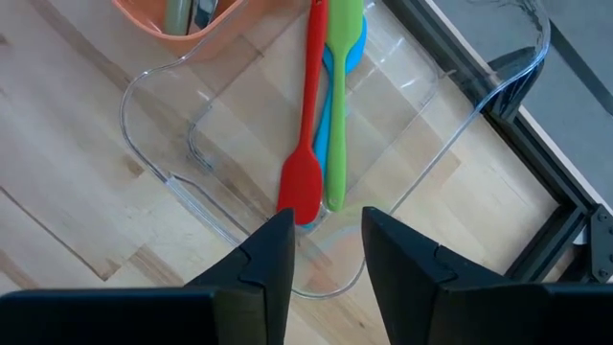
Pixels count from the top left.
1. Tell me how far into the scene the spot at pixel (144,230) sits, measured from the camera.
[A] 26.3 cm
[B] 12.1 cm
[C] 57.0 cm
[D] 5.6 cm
A
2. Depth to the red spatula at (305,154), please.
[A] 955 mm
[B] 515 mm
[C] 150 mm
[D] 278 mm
D
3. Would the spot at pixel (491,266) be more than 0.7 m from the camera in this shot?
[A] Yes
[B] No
B
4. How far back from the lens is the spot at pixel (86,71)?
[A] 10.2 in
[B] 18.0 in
A
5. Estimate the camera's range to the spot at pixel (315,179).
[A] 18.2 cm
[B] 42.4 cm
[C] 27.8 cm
C
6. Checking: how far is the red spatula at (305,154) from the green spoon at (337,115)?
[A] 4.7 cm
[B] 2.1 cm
A
